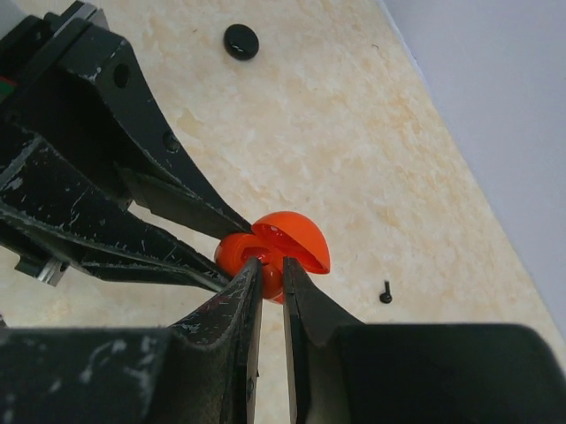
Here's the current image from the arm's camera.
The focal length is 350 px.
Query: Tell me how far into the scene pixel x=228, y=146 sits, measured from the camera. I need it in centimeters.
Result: 42.9 cm
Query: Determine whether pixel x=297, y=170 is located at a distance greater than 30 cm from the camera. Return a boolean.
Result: true
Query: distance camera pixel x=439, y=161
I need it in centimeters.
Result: 61.5 cm
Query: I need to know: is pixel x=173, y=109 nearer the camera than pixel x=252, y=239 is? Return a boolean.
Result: false
